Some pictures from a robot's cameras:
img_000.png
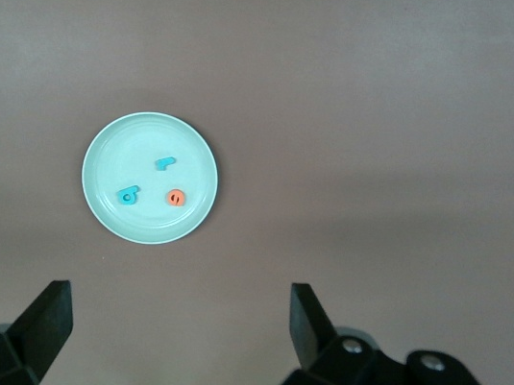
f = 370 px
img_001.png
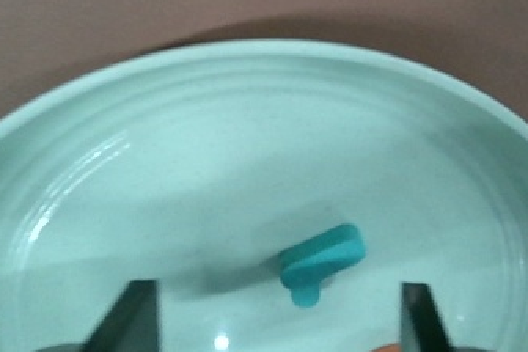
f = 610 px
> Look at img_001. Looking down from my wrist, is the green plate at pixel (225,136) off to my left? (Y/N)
Y
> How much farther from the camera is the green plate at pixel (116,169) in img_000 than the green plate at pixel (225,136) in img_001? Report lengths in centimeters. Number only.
40.5
